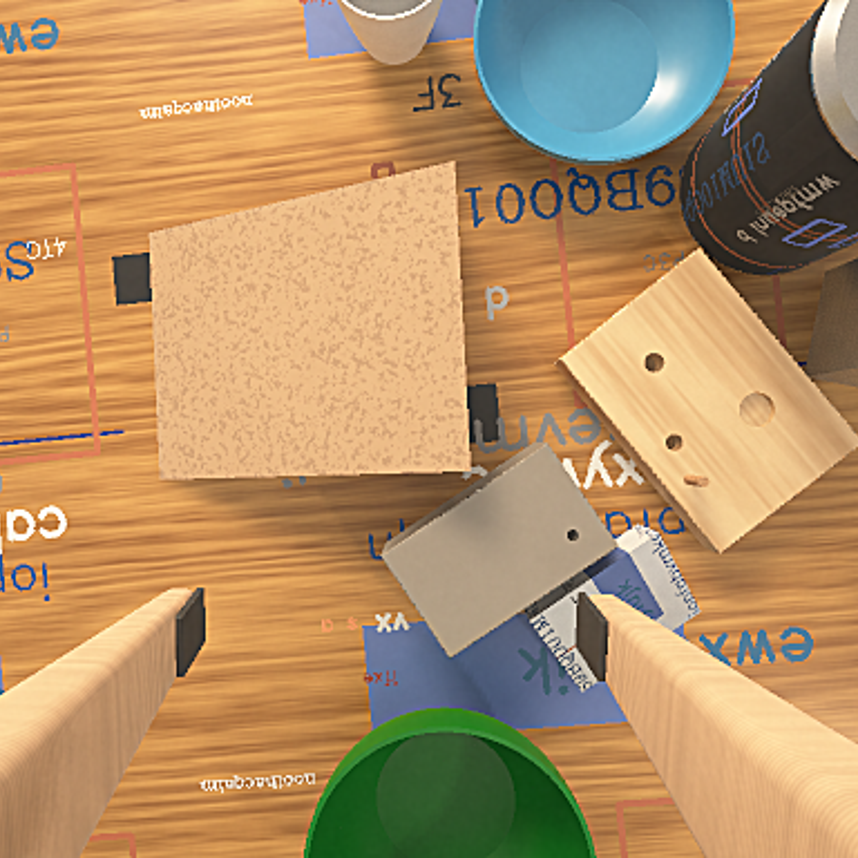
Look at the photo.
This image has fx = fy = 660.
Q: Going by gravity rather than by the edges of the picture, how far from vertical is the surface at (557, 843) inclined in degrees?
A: 26°
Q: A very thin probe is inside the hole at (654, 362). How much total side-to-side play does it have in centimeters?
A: 0.8 cm
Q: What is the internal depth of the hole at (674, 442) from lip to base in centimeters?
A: 0.9 cm
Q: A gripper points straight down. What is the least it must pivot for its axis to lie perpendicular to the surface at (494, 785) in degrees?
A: 0°
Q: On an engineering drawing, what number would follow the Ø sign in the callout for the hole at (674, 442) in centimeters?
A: 0.7 cm
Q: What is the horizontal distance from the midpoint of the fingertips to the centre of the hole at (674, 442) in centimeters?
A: 11.6 cm
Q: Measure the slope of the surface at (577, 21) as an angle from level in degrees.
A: 0°
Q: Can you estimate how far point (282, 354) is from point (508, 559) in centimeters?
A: 12.6 cm
